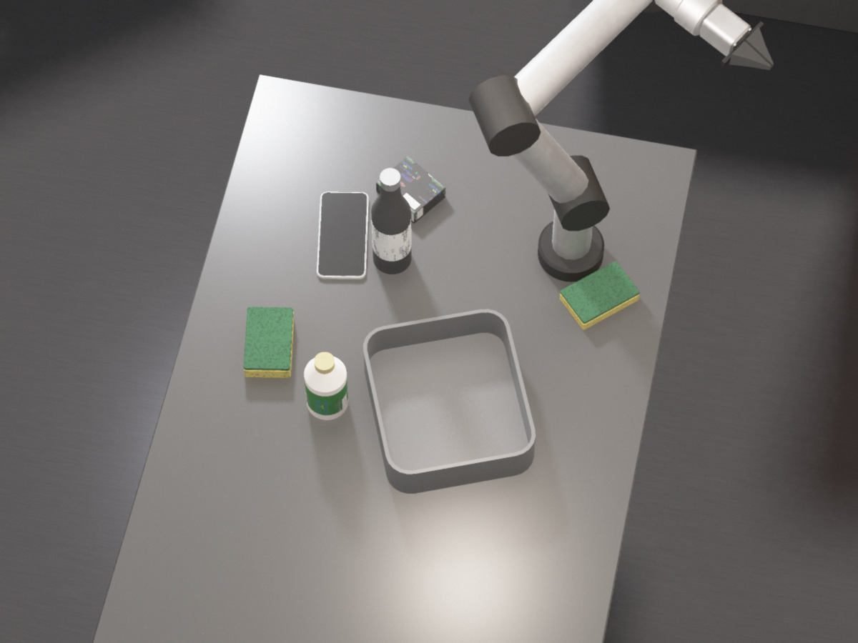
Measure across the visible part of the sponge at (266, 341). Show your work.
Physical span ≈ 7.0 cm
Edge pixels: (245, 340), (292, 343)
Apparent span = sqrt((292 - 245)^2 + (343 - 340)^2) = 47 px
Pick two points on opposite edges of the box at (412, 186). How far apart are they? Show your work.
Physical span ≈ 9.0 cm
Edge pixels: (396, 166), (431, 208)
Apparent span = sqrt((431 - 396)^2 + (208 - 166)^2) = 55 px
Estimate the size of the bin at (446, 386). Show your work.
Physical span ≈ 26.5 cm
Edge pixels: (434, 317), (464, 484)
Apparent span = sqrt((464 - 434)^2 + (484 - 317)^2) = 170 px
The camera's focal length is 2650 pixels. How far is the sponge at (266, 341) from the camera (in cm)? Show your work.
Distance = focal length * physical span / apparent span = 2650 * 7.0 / 47 = 394.7 cm
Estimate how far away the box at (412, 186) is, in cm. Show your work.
Distance = focal length * physical span / apparent span = 2650 * 9.0 / 55 = 433.6 cm
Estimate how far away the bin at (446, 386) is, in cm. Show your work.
Distance = focal length * physical span / apparent span = 2650 * 26.5 / 170 = 413.1 cm
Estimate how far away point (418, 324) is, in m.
3.976
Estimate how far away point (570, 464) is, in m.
3.929
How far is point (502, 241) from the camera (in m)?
4.123
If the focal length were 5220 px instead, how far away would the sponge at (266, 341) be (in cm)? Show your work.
Distance = focal length * physical span / apparent span = 5220 * 7.0 / 47 = 777.4 cm
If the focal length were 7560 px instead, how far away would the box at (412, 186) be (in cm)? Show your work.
Distance = focal length * physical span / apparent span = 7560 * 9.0 / 55 = 1237.1 cm
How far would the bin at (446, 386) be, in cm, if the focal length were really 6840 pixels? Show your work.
Distance = focal length * physical span / apparent span = 6840 * 26.5 / 170 = 1066.2 cm
